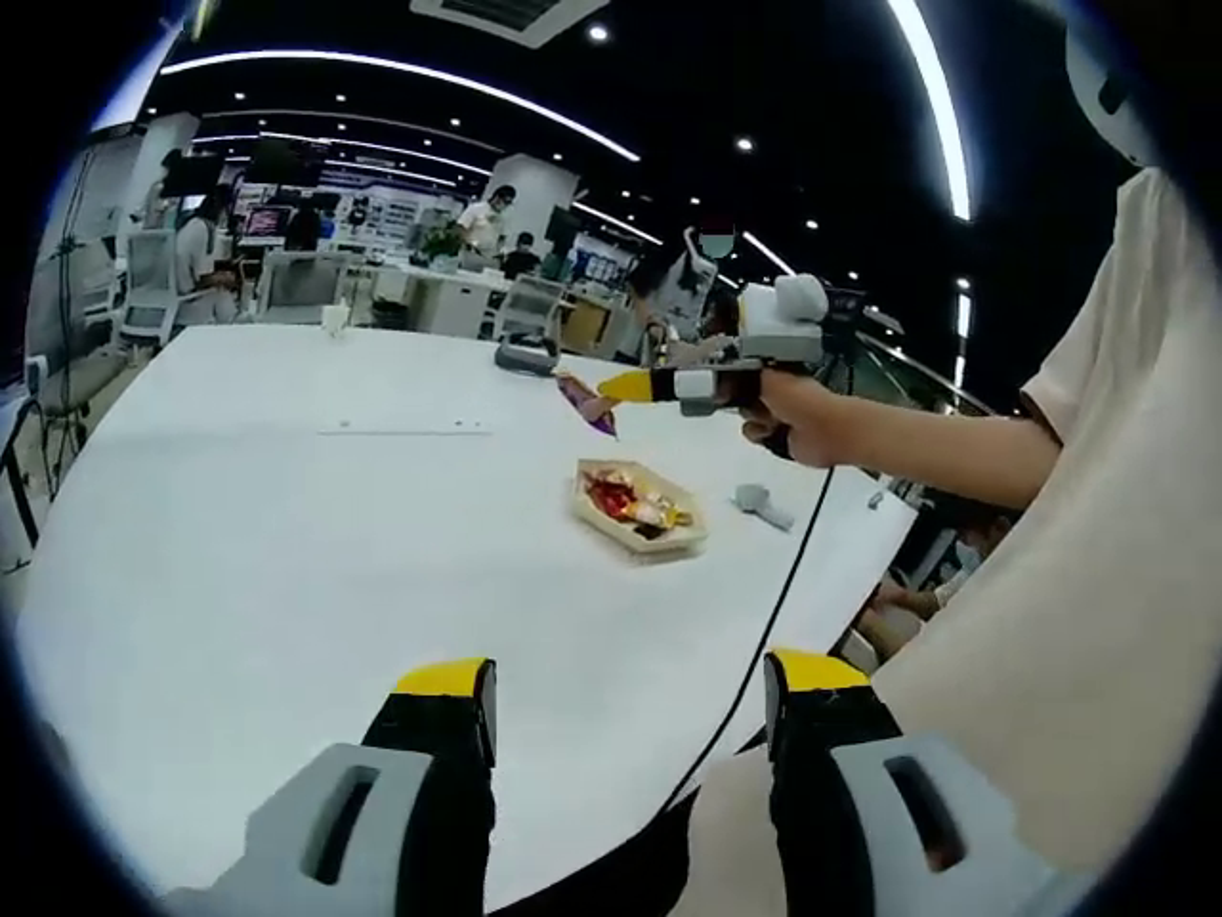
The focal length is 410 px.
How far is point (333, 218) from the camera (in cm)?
373.2
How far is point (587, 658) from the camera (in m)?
0.34
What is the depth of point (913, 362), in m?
4.58
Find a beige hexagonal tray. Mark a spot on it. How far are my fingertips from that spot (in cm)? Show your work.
Where the fingertips would meet: at (616, 626), depth: about 12.4 cm
Beige hexagonal tray: at (684, 535), depth: about 56.4 cm
Ahead = object depth - fingertip depth = 56.4 - 12.4 = 44.0 cm
Right of the fingertips: about 8.8 cm
Down from the fingertips: about 4.2 cm
Straight-line distance = sqrt(ahead^2 + right^2 + down^2) = sqrt(44.0^2 + 8.8^2 + 4.2^2) = 45.1 cm
